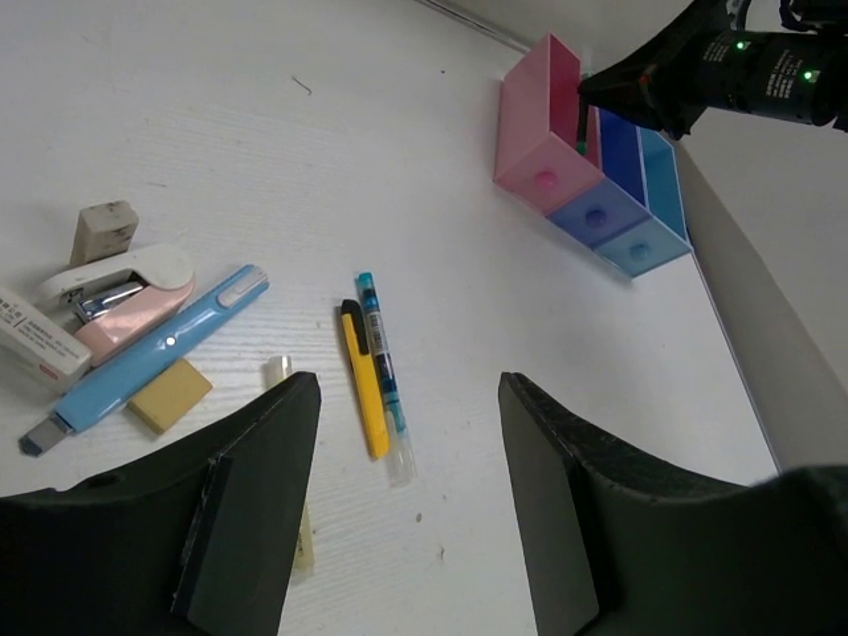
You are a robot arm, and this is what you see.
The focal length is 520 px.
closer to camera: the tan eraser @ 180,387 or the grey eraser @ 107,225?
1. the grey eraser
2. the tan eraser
1. the grey eraser
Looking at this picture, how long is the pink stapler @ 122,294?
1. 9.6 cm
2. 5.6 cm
2. 5.6 cm
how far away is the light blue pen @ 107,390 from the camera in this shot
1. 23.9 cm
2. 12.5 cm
1. 23.9 cm
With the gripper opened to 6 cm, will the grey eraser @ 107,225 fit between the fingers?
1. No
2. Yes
2. Yes
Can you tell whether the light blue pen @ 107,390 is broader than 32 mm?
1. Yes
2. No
2. No
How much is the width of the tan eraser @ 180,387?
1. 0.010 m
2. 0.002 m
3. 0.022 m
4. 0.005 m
3. 0.022 m
